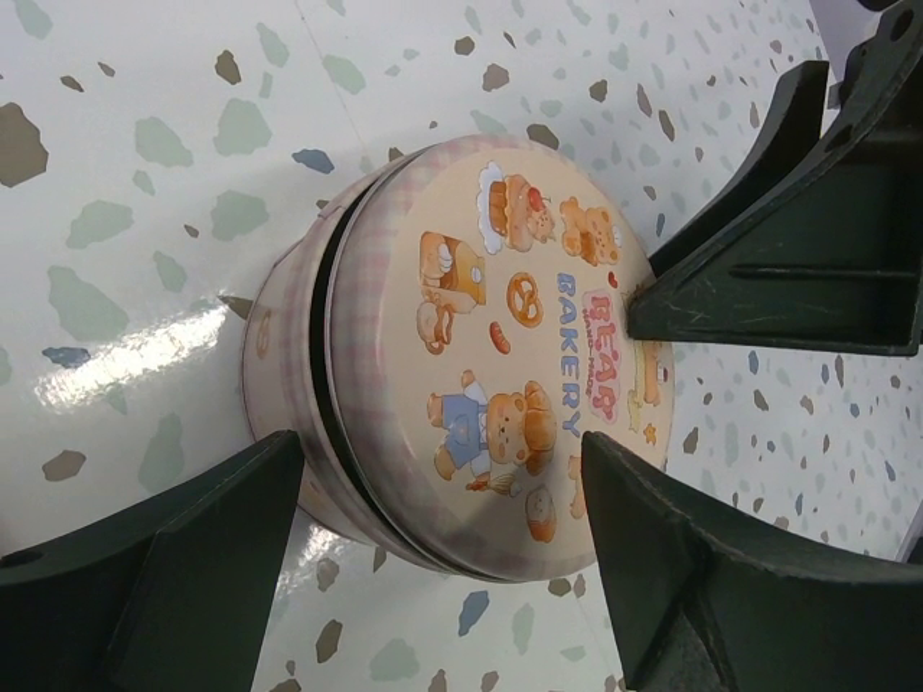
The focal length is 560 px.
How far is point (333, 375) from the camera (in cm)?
13.2
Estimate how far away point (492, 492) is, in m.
0.144
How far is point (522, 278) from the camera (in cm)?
16.1
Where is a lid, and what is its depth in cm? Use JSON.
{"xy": [488, 270], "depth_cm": 15.3}
